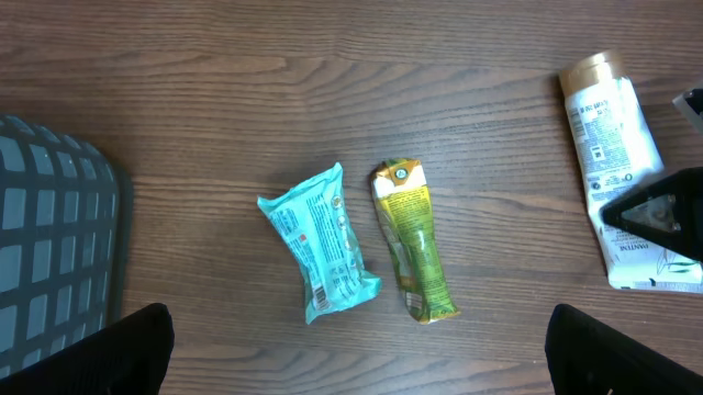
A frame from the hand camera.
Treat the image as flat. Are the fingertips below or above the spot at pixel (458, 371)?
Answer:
above
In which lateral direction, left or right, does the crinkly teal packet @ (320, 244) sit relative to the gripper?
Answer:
left
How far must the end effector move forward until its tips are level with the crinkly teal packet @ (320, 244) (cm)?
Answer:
19.4
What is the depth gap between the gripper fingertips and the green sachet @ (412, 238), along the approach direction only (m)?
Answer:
0.172
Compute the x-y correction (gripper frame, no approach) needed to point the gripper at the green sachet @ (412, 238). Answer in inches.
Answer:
1.9 to the right, 3.2 down
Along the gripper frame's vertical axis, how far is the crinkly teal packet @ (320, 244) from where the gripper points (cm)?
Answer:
10.2 down
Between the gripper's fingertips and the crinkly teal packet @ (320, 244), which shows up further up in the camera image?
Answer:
the crinkly teal packet @ (320, 244)
